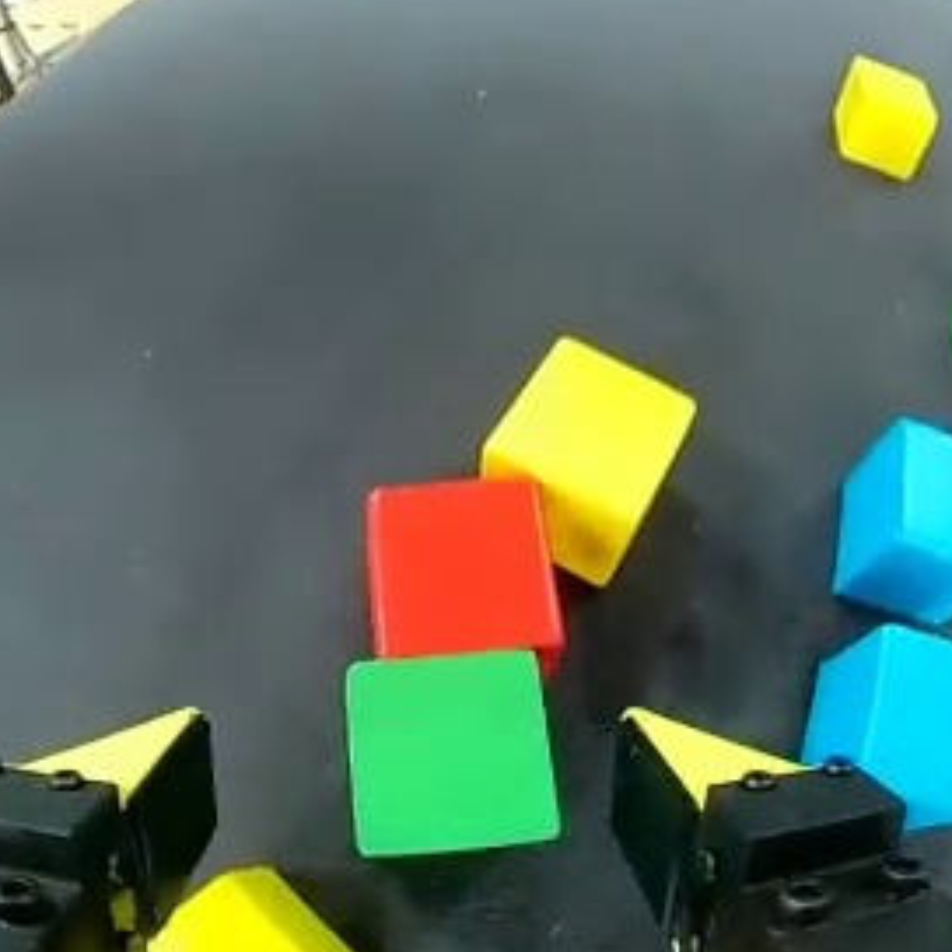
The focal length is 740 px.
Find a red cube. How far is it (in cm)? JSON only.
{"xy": [463, 568], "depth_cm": 11.9}
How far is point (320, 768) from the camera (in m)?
0.13
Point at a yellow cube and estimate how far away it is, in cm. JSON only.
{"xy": [589, 453], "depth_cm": 12.9}
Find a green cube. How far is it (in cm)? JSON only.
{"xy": [449, 747], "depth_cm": 10.4}
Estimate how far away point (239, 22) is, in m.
0.28
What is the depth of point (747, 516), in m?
0.15
